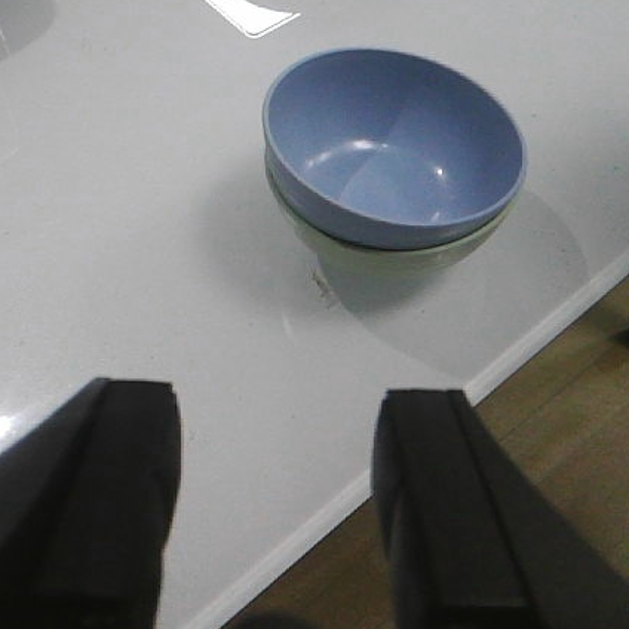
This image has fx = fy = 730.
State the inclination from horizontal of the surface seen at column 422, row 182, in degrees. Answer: 7°
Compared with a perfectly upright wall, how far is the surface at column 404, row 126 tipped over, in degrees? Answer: 42°
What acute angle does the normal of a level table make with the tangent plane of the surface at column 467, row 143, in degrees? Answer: 26°
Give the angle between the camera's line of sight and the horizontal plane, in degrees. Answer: 59°
